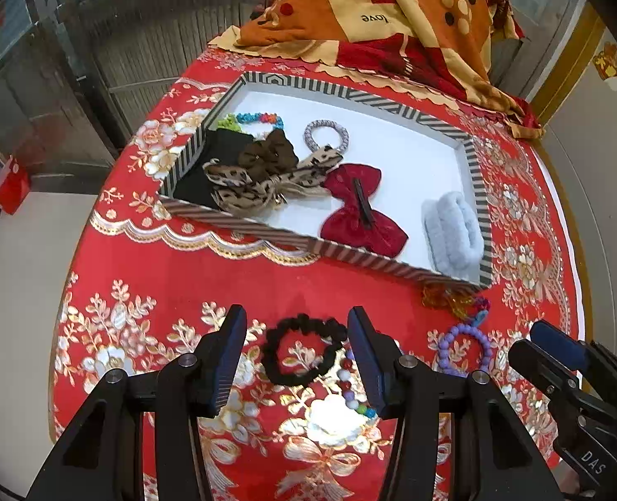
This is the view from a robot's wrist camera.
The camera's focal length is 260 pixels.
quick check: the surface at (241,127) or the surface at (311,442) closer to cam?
The surface at (311,442).

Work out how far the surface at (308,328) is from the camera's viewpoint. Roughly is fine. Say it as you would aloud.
Twenty centimetres.

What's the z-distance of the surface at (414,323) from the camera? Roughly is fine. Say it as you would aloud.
Twenty-two centimetres.

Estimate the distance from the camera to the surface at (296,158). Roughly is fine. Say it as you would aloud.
Twenty-three centimetres.

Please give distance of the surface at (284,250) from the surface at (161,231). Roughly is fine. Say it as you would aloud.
Thirteen centimetres.

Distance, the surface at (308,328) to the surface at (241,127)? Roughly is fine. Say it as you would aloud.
Twenty-four centimetres.

